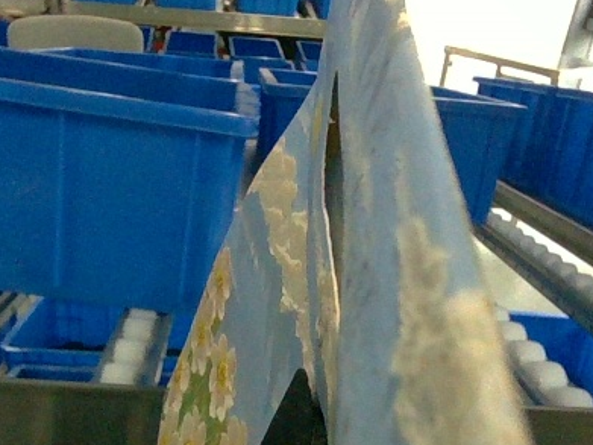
How much distance separates the camera from pixel (472,164)? Tell me briefly. Around 81.8 centimetres.
How much distance separates the camera from pixel (530,214)? Tell me briefly. Around 96.0 centimetres.
How much distance separates the camera from pixel (557,240)? Tell me briefly. Around 88.2 centimetres.
How much distance separates the camera from pixel (223,347)? Tell me briefly. Around 15.3 centimetres.
How much distance separates the camera from pixel (146,175)? Tell me briefly. Around 45.4 centimetres.
How much distance separates the camera from pixel (516,342)? Tell me briefly. Around 60.3 centimetres.
